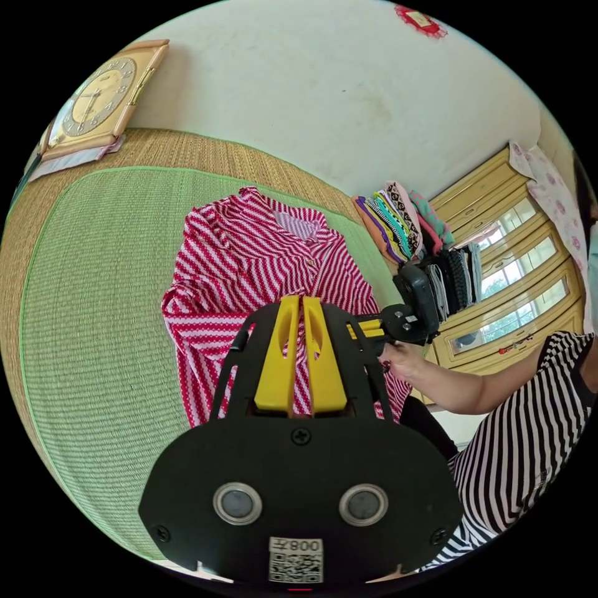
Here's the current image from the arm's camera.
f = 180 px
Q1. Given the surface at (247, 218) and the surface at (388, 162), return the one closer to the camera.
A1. The surface at (247, 218) sits closer.

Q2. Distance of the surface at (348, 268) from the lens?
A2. Somewhere near 19.5 inches.

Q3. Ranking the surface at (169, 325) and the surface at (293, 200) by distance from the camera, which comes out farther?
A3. The surface at (293, 200).

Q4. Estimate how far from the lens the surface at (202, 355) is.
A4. That's 7.3 inches.

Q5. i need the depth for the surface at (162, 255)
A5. It's 7.8 inches away.

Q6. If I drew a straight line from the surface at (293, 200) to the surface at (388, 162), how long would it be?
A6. Straight line: 27.7 inches.

